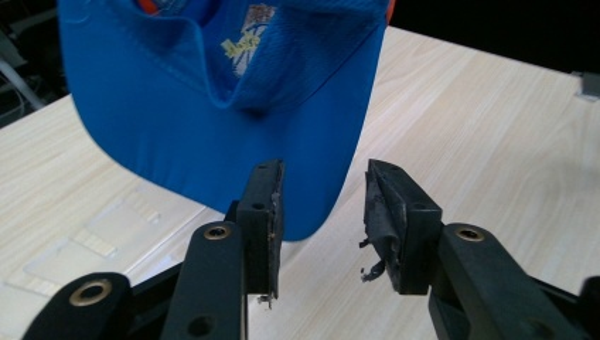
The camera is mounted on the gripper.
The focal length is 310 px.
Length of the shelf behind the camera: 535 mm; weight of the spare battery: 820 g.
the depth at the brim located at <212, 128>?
6.8 in
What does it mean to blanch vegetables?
Boil them briefly, then cool them in ice water
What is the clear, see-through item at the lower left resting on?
It is resting on a pale surface with a wood-grain look.
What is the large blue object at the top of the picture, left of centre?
Cap
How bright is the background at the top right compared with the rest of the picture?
The background at the top right is almost completely black, while the rest is much brighter.
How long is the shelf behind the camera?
535 mm
